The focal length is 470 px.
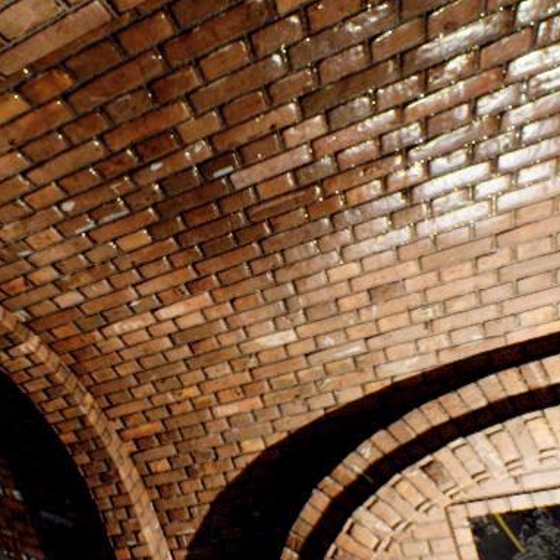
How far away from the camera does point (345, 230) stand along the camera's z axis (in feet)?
6.92

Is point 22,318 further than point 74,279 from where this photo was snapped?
Yes

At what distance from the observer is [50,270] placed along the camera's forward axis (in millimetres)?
1986

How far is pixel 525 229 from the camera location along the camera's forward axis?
2.22 m

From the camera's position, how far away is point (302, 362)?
2522 mm

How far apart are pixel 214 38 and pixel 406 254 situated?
49.9 inches

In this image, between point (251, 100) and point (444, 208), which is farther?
point (444, 208)

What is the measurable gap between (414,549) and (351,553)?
655 mm

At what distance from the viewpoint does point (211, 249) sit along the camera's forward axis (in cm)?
207

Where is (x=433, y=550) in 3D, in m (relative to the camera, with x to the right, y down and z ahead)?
(0.92, 1.66, 2.85)

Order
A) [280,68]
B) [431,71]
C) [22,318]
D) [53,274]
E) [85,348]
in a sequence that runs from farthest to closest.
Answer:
[85,348] > [22,318] > [53,274] > [431,71] > [280,68]

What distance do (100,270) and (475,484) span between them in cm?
214

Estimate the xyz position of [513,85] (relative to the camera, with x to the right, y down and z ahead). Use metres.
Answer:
(0.74, -0.62, 1.77)

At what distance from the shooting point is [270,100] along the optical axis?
1583 mm

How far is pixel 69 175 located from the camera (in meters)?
1.61

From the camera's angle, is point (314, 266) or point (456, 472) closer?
point (314, 266)

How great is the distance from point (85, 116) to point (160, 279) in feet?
2.84

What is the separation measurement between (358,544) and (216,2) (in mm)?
2460

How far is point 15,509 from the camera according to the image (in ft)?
9.90

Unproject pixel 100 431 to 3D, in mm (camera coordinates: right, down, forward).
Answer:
(-1055, 892, 2546)

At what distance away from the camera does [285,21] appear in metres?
1.37

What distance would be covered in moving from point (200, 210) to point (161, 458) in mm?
1693

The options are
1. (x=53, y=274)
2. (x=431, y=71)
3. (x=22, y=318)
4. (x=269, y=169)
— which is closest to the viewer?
(x=431, y=71)
